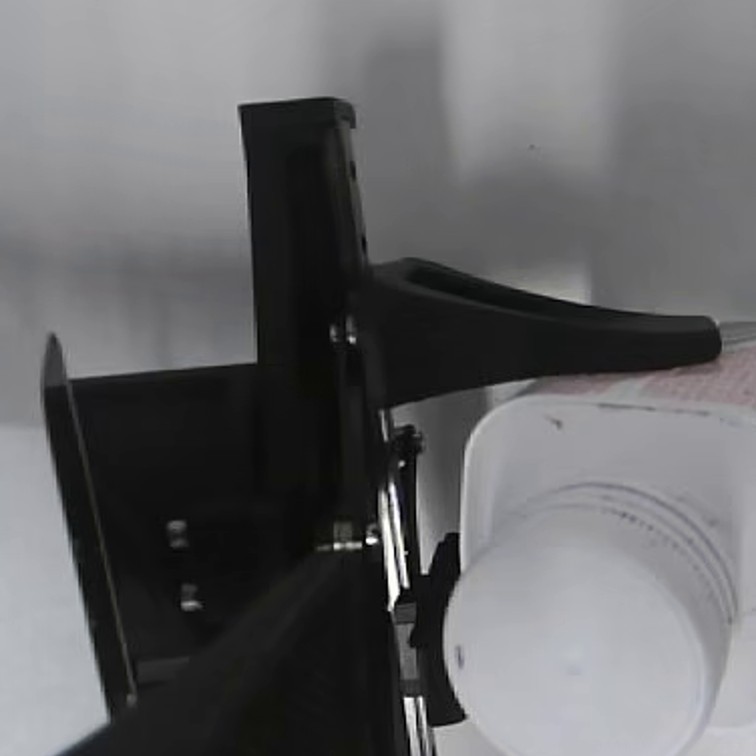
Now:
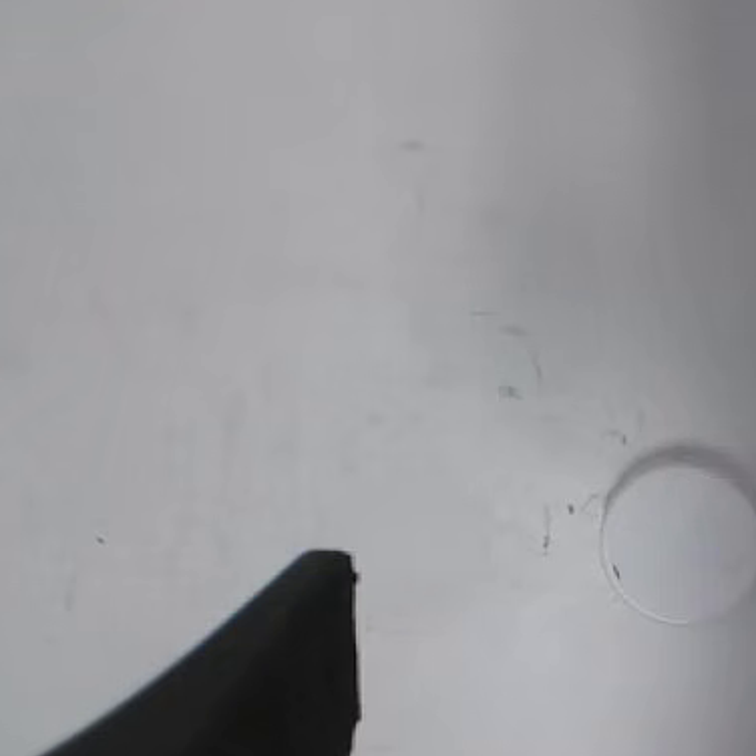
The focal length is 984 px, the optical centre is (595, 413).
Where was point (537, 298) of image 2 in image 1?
out of view
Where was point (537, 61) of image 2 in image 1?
out of view
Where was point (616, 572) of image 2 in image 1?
out of view
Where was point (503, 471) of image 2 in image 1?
out of view
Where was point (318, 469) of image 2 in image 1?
out of view
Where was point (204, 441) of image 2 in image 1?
out of view
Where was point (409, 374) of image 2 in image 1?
out of view
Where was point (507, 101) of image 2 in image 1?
out of view
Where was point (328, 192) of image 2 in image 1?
out of view
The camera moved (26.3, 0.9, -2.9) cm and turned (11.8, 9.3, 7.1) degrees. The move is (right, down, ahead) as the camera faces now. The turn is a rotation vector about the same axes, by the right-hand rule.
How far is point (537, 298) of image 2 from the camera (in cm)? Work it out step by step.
Match in image 1: out of view, so can't triangulate
Estimated depth ~ 23.6 cm
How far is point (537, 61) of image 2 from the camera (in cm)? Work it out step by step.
Match in image 1: out of view, so can't triangulate
Estimated depth ~ 22.8 cm
